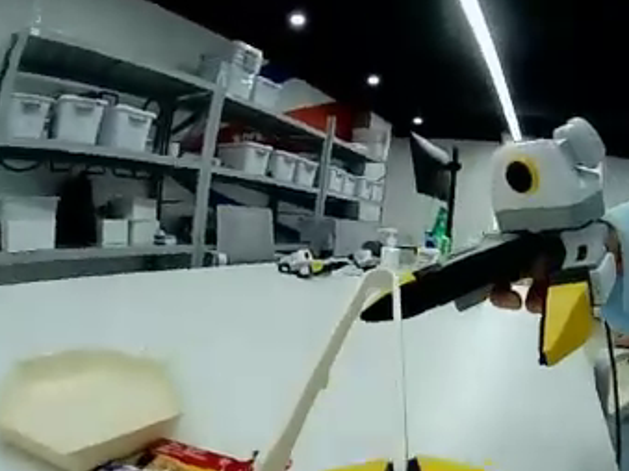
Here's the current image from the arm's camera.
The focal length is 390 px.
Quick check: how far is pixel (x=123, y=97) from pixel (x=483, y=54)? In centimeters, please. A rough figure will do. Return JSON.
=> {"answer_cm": 305}
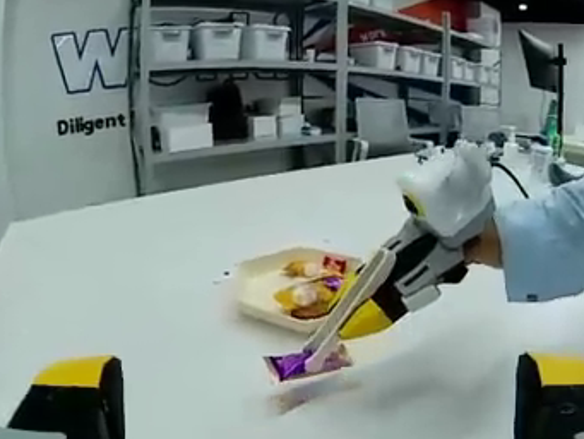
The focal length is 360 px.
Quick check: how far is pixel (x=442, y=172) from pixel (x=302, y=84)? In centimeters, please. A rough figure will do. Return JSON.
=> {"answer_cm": 307}
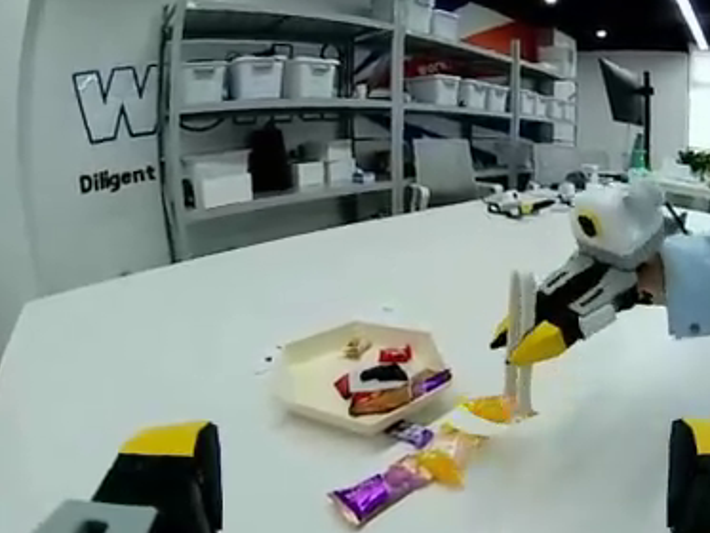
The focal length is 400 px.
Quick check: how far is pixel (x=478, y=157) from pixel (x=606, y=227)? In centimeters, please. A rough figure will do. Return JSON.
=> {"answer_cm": 421}
